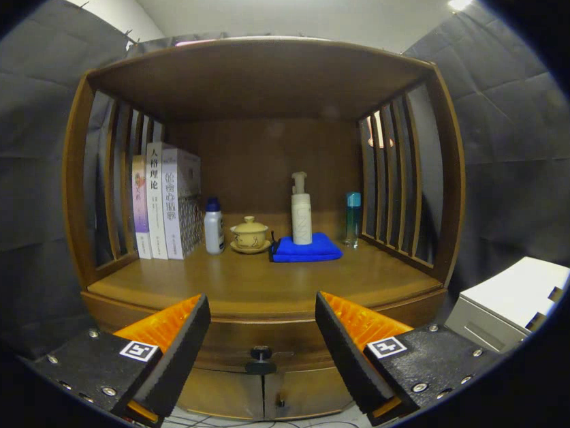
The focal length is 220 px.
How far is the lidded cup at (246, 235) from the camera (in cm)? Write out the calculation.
Physical size ≈ 7.0 cm
Opposite edges: (233, 235), (267, 235)
Size in pixels = 267 − 233 = 34 px
Depth = focal length × physical size / size in pixels = 220 × 7.0 / 34 = 45.3 cm
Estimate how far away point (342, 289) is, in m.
0.277
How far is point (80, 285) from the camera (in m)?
0.226
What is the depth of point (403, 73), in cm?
24.0
